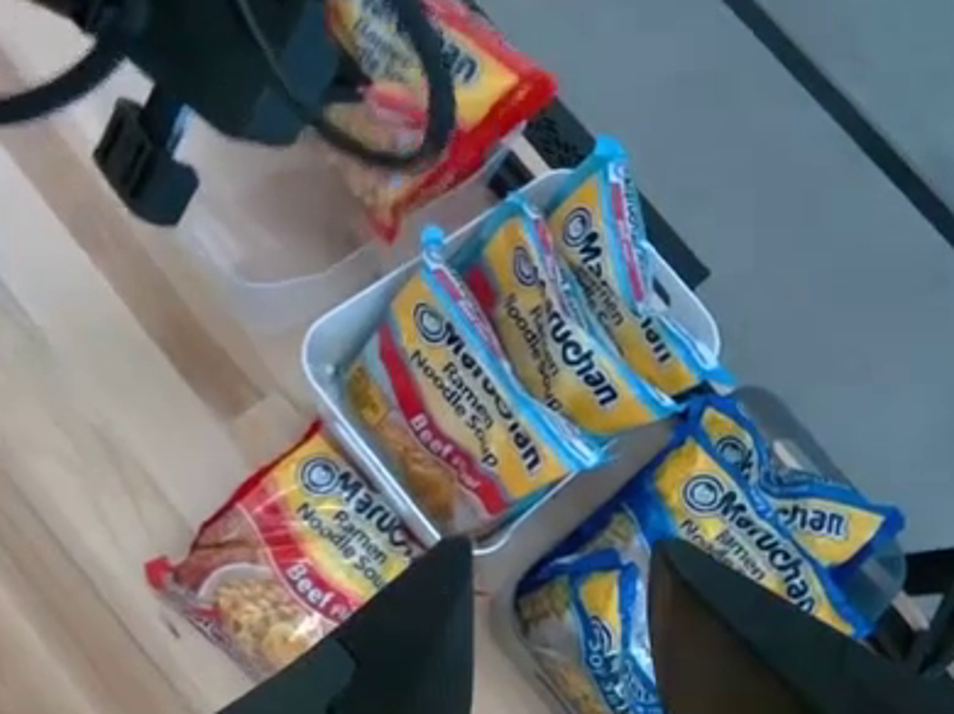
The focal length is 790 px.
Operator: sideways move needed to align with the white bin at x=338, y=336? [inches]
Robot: It comes to 3.4 inches left.
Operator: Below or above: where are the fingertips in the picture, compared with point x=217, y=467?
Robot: The fingertips appear below point x=217, y=467 in the picture.
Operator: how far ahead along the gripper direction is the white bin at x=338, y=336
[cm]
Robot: Estimated 29.1 centimetres.
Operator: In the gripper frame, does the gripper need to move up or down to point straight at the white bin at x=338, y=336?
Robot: Move the gripper down.
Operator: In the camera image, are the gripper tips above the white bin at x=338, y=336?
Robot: No.
